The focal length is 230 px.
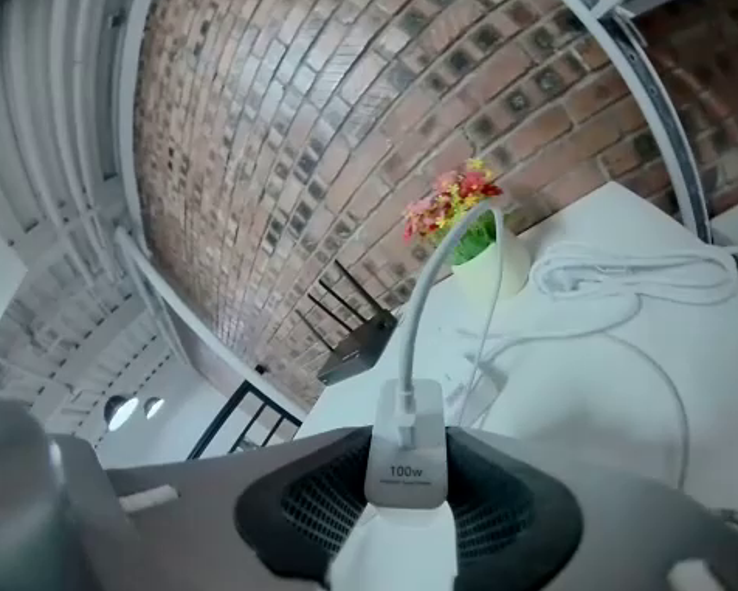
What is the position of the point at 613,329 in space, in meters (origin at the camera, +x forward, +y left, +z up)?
(0.123, -0.192, -0.024)

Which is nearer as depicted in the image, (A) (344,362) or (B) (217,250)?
(A) (344,362)

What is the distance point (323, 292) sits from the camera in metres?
0.814

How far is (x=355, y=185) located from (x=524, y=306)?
0.444m

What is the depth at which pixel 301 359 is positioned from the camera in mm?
1265

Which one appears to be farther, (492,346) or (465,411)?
(492,346)

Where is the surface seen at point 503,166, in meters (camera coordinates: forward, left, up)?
(0.348, -0.228, 0.237)

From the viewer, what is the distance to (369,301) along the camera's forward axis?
541 mm

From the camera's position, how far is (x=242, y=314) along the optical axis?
1.292 m

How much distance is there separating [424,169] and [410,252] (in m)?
0.193

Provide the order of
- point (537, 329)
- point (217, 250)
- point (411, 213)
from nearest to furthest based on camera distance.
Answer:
point (537, 329), point (411, 213), point (217, 250)

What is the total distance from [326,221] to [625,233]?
24.41 inches

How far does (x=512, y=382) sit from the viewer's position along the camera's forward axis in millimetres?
178

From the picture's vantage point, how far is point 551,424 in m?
0.120

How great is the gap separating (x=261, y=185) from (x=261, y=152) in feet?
0.323

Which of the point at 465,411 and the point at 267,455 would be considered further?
the point at 465,411

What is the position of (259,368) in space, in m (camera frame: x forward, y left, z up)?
(1.792, 0.891, -0.565)

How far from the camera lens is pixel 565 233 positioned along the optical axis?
271mm

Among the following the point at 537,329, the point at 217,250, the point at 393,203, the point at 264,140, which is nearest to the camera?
the point at 537,329

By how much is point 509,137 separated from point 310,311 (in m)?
0.828

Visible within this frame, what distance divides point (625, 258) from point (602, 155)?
0.933 feet

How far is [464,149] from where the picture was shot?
36.7 centimetres

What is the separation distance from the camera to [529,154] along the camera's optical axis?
311 mm
